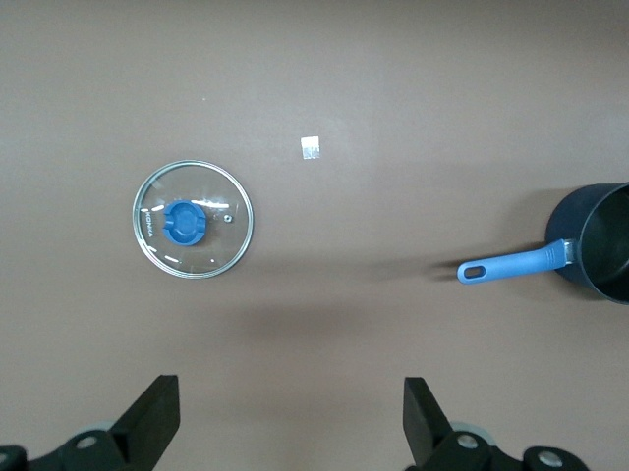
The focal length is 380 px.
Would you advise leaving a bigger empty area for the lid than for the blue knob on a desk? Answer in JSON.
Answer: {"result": "yes"}
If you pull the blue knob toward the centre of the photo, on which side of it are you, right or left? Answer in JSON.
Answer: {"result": "right"}
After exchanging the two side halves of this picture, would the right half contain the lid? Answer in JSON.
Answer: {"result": "yes"}
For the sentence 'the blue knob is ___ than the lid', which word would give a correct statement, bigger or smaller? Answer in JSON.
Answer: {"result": "smaller"}
